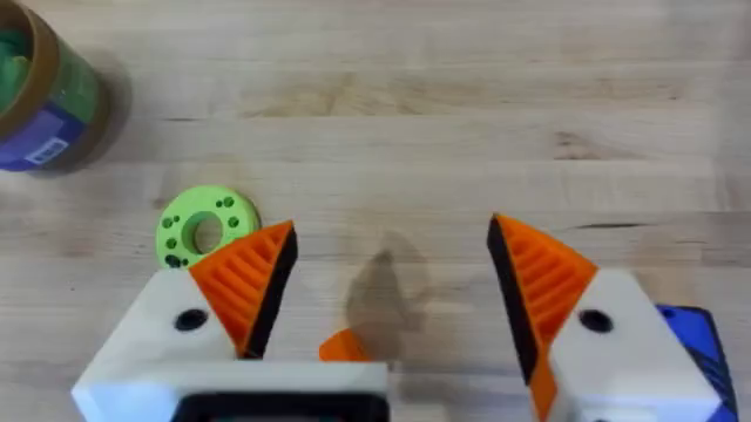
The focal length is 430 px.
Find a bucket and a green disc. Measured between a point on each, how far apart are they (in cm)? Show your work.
Bucket: at (53, 118), depth: about 36.2 cm
Green disc: at (202, 203), depth: about 38.0 cm
Gap in the image plane: about 13.8 cm
Depth gap = 38.0 - 36.2 = 1.8 cm
Total distance = sqrt(gap in the image plane^2 + depth gap^2) = sqrt(13.8^2 + 1.8^2) = 13.9 cm
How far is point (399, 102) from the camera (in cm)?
40.6
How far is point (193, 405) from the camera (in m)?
0.091
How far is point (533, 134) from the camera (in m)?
0.387
